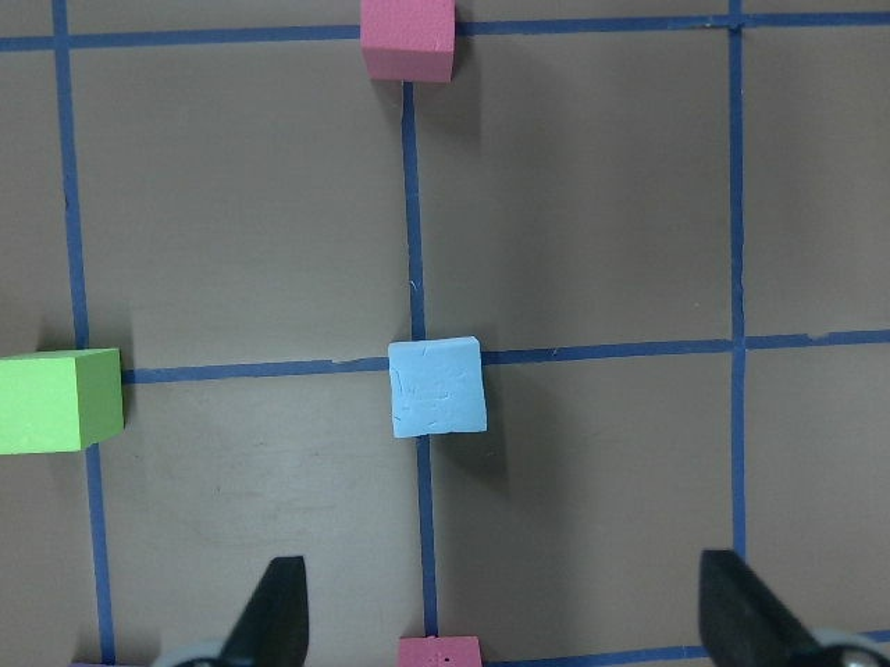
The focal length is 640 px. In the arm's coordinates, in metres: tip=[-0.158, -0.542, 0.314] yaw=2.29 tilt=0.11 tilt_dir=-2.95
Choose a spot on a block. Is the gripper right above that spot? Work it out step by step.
Block: pixel (60, 396)
Going straight down, the gripper lands at: (449, 418)
Error right in the image ≈ -0.244 m
Error up in the image ≈ 0.021 m
Image right, in the arm's axes = (cos(yaw), sin(yaw)) = (cos(2.29), sin(2.29)) = (-0.659, 0.752)
Image up, in the arm's axes = (-sin(yaw), cos(yaw)) = (-0.752, -0.659)
Move = error right × image right + error up × image up = -0.244 × (-0.659, 0.752) + 0.021 × (-0.752, -0.659) = (0.145, -0.197) m
Target = tip + move = (-0.158, -0.542) + (0.145, -0.197) = (-0.013, -0.739) m
Length of the move = √(0.145² + (-0.197)²) = 0.245 m
Lined up (within 0.02 m)? 0.245 ≥ 0.02, so no
